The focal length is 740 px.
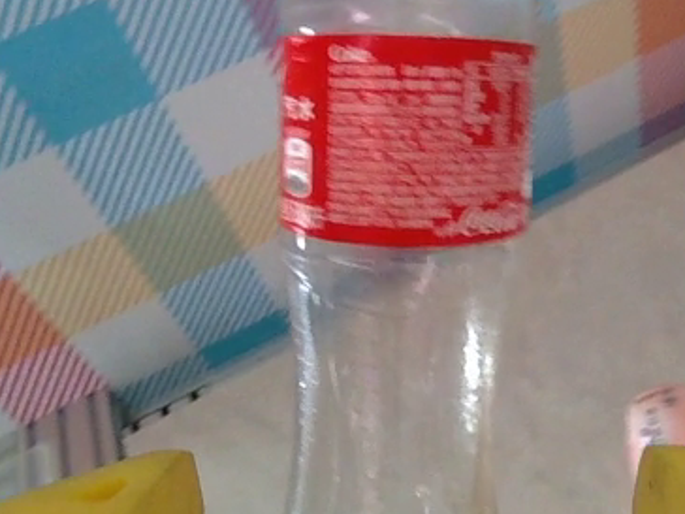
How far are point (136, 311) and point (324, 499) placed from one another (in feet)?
1.759

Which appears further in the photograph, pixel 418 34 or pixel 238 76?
pixel 238 76

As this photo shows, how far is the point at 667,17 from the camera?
703 mm

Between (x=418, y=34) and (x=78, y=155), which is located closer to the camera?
(x=418, y=34)

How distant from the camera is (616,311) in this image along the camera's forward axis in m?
0.613

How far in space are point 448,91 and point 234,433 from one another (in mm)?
545

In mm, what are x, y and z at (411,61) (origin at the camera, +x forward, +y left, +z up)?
(150, -14, 40)

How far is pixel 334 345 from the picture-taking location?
0.175 metres

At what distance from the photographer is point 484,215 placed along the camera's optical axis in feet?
0.529

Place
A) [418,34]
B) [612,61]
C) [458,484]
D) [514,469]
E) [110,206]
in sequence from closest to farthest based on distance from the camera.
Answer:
1. [418,34]
2. [458,484]
3. [514,469]
4. [110,206]
5. [612,61]

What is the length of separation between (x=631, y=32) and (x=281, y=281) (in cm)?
42.4

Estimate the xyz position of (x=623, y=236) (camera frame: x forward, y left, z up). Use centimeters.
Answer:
(66.5, -26.1, 1.9)

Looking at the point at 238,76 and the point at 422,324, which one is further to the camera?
the point at 238,76

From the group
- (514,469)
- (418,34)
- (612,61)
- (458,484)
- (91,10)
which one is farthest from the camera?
(612,61)

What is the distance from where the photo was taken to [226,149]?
2.025 ft

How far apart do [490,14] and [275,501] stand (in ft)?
1.679

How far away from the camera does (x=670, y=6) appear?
697 mm

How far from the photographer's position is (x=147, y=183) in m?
0.610

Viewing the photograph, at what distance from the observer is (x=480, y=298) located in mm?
170

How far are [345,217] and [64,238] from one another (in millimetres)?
507

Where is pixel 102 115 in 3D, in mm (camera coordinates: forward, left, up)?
(561, 178, 106)

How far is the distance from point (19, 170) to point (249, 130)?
17.4 centimetres

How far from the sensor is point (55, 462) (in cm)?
68.8
